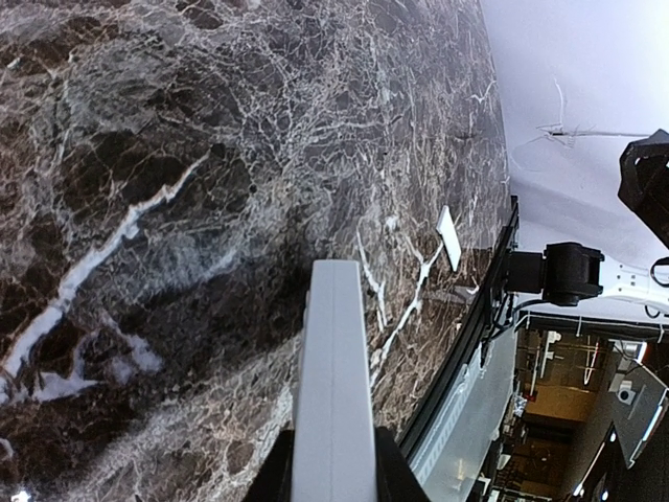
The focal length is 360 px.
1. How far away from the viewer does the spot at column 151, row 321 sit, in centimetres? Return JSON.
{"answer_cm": 10.2}
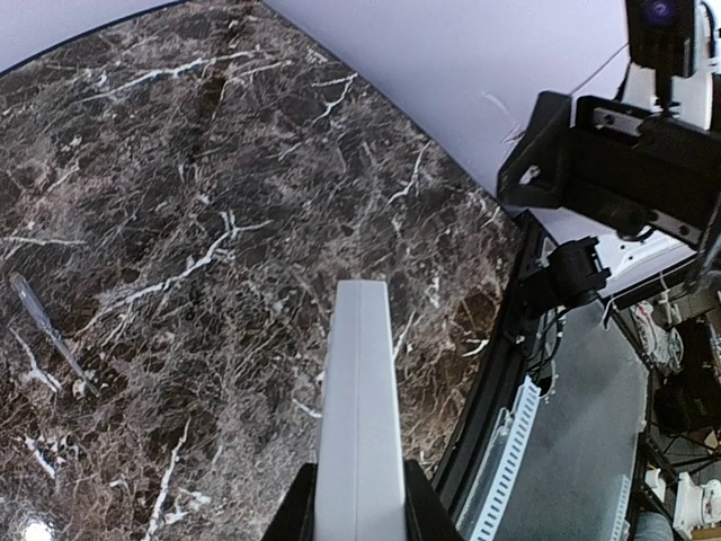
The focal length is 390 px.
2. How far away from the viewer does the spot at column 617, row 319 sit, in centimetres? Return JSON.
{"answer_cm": 73.8}
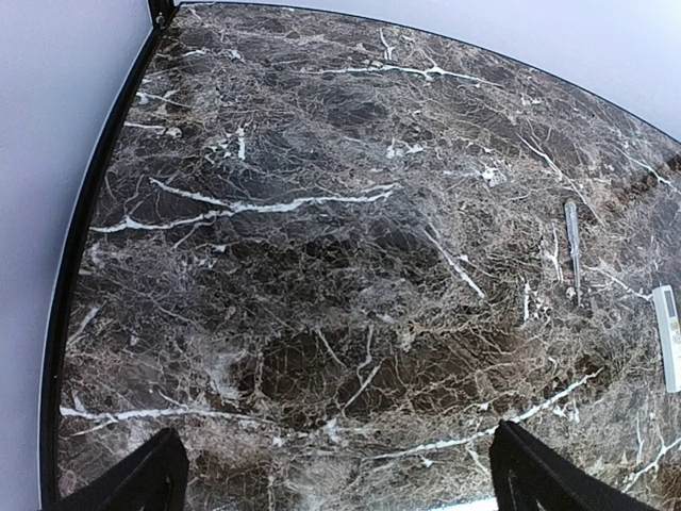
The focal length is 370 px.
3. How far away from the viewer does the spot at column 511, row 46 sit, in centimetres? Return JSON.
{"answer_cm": 47.3}
